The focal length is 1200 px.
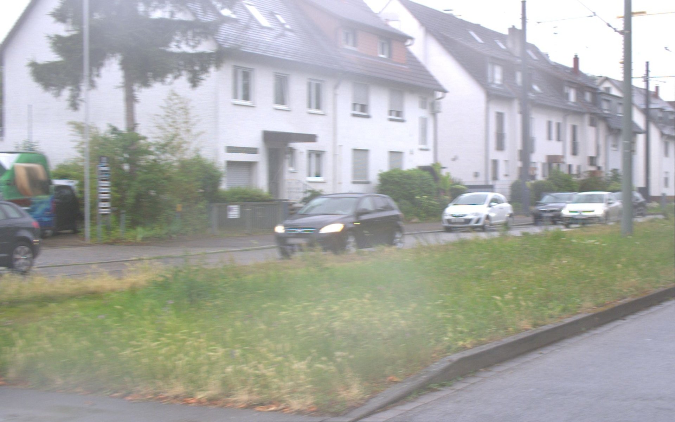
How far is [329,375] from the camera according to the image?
8230 mm

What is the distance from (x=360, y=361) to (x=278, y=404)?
2.88 feet

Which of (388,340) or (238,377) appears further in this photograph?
(388,340)

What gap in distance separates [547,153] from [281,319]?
67.4 metres

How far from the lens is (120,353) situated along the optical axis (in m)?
8.80

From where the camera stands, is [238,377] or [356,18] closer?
[238,377]

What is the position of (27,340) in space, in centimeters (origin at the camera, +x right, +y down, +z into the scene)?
(-242, 105, 950)

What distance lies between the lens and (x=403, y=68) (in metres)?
56.5

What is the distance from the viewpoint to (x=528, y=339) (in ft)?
34.8

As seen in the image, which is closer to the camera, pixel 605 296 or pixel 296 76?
pixel 605 296

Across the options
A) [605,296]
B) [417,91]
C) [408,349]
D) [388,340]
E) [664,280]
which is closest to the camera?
[408,349]

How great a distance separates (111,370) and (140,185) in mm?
26877

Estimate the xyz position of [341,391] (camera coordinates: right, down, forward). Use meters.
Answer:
(0.04, 1.24, 8.09)

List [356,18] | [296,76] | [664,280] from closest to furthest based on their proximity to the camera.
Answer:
[664,280] < [296,76] < [356,18]

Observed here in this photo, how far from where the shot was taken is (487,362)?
9427mm

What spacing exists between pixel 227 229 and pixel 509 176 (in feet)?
115

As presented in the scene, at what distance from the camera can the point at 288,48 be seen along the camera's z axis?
46079mm

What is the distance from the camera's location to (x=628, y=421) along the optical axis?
7.84 m

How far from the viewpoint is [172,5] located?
118ft

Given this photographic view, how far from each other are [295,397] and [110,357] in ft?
5.24

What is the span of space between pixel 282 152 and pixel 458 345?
36.9 m

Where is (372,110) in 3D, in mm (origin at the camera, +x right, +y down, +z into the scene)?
(1651, -4230, 53429)

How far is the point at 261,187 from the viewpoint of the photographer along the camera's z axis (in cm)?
4147
